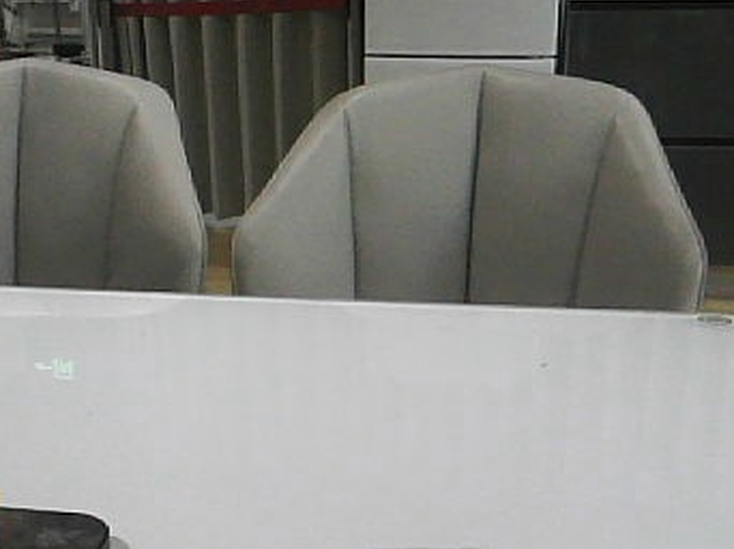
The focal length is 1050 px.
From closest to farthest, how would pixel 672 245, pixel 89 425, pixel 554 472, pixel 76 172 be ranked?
pixel 554 472
pixel 89 425
pixel 672 245
pixel 76 172

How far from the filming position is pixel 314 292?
1.17m

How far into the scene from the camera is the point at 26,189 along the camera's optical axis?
1.26 m

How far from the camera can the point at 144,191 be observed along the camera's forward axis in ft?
3.82

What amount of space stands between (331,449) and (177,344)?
224mm

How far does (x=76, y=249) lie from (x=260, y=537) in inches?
30.43

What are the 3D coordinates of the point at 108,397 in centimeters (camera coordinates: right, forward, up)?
(-17.5, 70.4, -8.3)

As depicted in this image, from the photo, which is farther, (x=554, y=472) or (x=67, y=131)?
(x=67, y=131)

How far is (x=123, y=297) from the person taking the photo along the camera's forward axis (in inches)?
36.64

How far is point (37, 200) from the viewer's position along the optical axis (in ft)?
4.10

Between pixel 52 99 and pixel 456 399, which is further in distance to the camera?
pixel 52 99

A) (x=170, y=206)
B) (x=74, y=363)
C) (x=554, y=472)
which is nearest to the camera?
(x=554, y=472)

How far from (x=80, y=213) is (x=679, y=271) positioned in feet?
2.18

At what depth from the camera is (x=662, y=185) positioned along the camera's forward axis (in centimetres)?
108.1

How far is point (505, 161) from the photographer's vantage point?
46.73 inches

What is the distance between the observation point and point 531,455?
627 mm

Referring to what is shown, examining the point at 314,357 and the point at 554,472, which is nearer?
the point at 554,472

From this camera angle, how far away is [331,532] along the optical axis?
536 mm

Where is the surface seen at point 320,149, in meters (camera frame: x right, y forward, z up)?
(-0.051, 1.178, 0.138)

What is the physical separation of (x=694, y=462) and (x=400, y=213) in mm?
623

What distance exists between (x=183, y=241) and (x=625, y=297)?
1.518 feet

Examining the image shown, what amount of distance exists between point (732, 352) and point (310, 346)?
31.4 cm

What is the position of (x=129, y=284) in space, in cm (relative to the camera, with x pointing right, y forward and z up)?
(-26.7, 118.0, -1.1)
